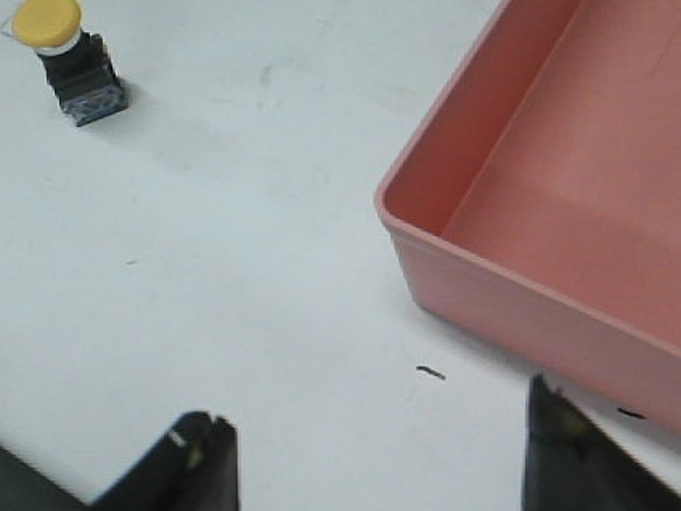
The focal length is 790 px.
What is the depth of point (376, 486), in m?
0.375
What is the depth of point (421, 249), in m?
0.332
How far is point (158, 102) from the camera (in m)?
0.493
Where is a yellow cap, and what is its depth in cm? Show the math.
Location: (45, 23)
Edges: (13, 20), (79, 20)
Span in the image = 79 - 13 = 66 px
True span ≈ 3.7 cm
Distance = focal length × true span / span in the image = 790 × 3.7 / 66 = 44.3 cm
